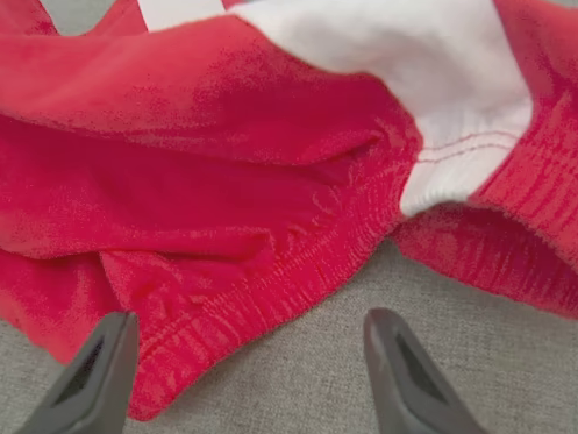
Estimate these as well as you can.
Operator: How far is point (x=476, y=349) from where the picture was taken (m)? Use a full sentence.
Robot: The camera sees point (x=476, y=349) at a depth of 0.16 m.
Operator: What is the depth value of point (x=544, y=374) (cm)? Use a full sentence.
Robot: The distance between the lens and point (x=544, y=374) is 15 cm.
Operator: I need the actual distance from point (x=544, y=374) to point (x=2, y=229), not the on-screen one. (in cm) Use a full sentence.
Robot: In the real scene, point (x=544, y=374) and point (x=2, y=229) are separated by 17 cm, point to point.
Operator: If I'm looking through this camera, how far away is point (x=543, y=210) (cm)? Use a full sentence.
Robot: Point (x=543, y=210) lies at roughly 12 cm from the camera.
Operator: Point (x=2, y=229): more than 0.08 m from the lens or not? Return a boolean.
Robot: True
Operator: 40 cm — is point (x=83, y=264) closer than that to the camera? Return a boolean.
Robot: True
